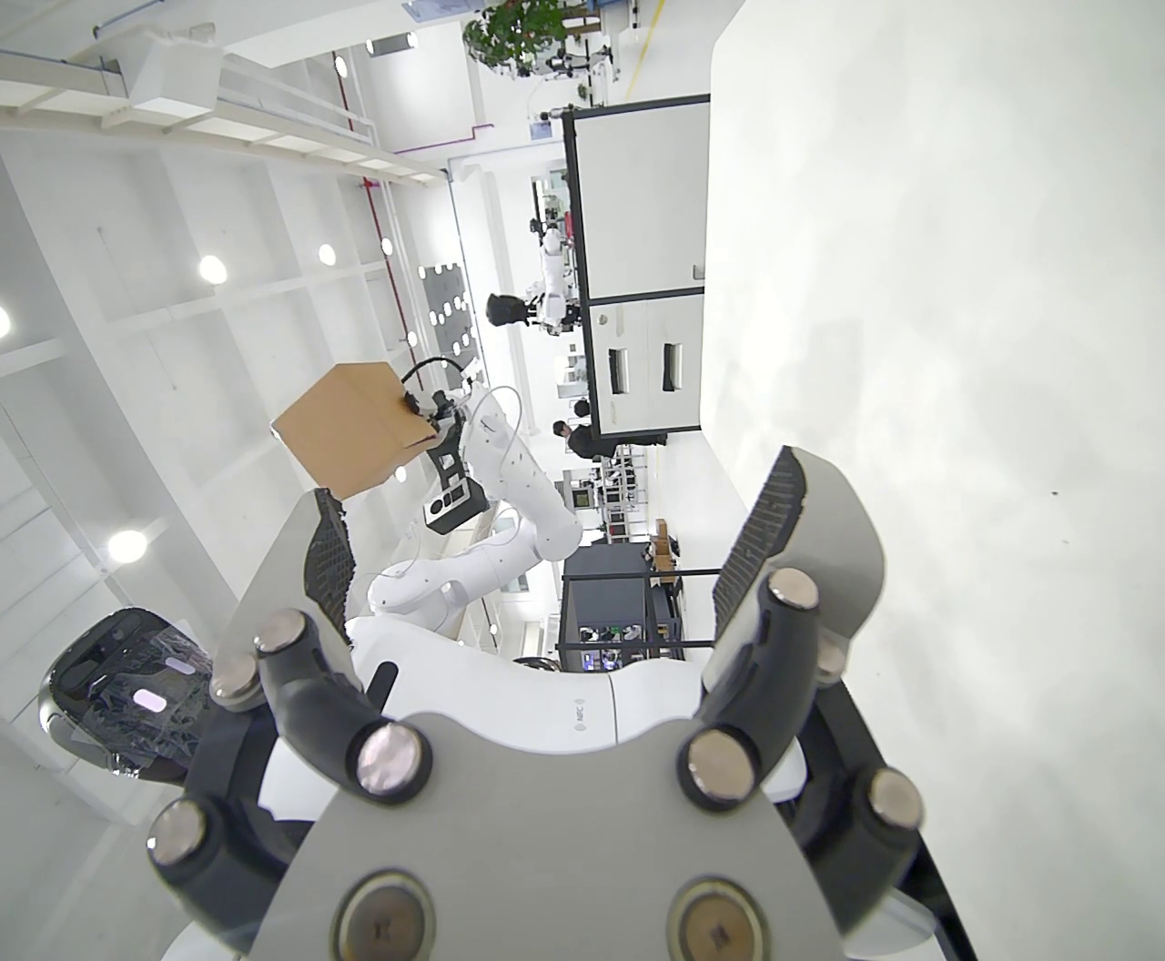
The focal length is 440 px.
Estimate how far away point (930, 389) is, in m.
0.248
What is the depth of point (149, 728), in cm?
44.8
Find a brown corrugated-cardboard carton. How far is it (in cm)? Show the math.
Position in the image: (353, 429)
Opposite edges: (318, 381), (389, 476)
Apparent size = sqrt((389 - 318)^2 + (476 - 381)^2) = 119 px
Real size ≈ 8.8 cm
Distance from the camera = focal length * real size / apparent size = 440 * 8.8 / 119 = 32.5 cm
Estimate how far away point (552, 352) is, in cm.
660.2
